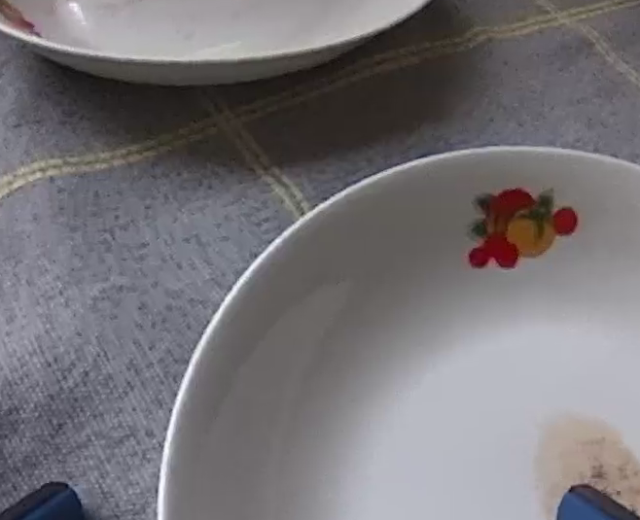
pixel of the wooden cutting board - not in the image
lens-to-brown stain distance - 15.8 centimetres
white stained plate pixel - (427,405)
